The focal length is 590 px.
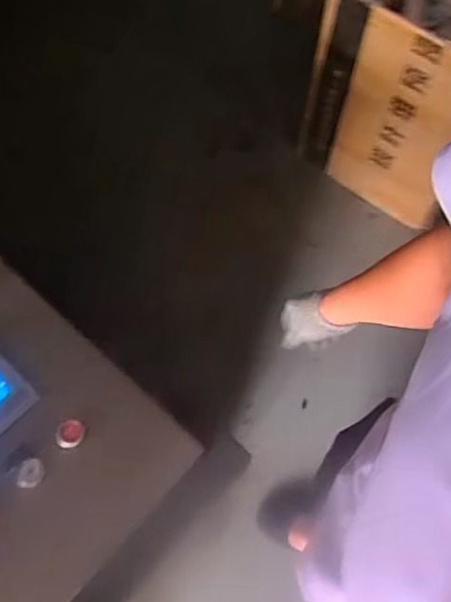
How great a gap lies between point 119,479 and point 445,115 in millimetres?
1199

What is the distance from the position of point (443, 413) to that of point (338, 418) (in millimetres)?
1206

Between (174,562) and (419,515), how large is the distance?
1211 mm

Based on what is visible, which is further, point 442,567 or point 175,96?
point 175,96

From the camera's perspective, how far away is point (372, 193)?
1.629m

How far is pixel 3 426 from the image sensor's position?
4.750ft

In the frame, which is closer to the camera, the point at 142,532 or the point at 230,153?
the point at 142,532

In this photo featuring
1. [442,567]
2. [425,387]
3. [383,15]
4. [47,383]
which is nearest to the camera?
[442,567]

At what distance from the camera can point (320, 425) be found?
1453 mm

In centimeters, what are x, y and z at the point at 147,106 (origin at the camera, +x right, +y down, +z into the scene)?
(-26.1, -66.8, 200.4)

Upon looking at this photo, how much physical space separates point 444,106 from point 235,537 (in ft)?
3.664

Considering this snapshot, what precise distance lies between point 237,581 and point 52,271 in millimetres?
886

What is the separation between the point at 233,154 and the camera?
1908mm

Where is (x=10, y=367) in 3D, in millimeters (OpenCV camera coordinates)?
(-525, 159, 1497)

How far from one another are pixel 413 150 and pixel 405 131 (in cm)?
6.1

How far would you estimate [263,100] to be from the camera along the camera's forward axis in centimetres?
187.8

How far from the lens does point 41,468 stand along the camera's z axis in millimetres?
1448

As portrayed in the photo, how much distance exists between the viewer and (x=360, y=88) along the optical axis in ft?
4.554

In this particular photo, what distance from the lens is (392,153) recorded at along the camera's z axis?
151.3cm

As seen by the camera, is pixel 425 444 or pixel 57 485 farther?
pixel 57 485

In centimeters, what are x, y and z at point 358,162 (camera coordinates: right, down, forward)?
(36.0, -37.5, 156.2)

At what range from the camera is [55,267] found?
1.601m

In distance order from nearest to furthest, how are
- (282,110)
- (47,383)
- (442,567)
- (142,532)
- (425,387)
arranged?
(442,567) < (425,387) < (142,532) < (47,383) < (282,110)
